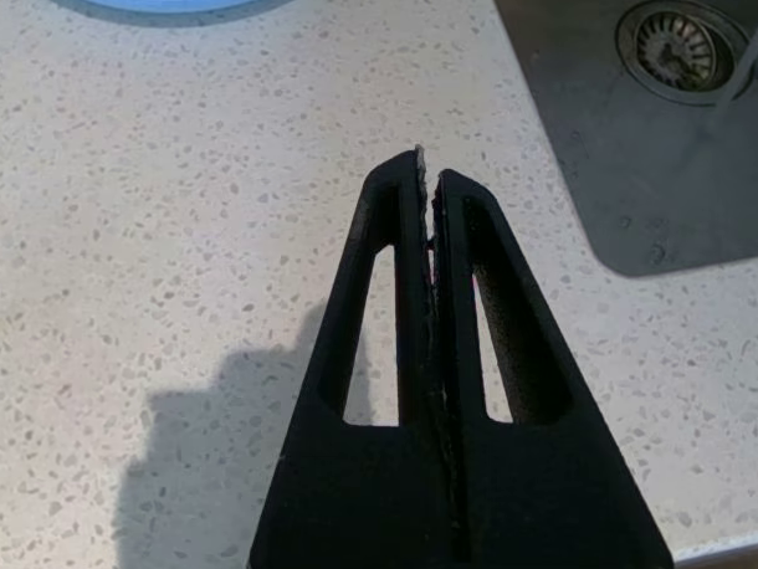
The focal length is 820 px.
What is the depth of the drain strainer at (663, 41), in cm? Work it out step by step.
Physical size ≈ 9.6 cm
Opposite edges: (620, 22), (732, 73)
Size in the image = √((732 - 620)² + (73 - 22)²) = 123 px
Distance from the camera = focal length · physical size / size in the image = 820 · 9.6 / 123 = 64.0 cm
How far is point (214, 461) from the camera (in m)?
0.243
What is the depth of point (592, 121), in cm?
61.1
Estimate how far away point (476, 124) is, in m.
0.318
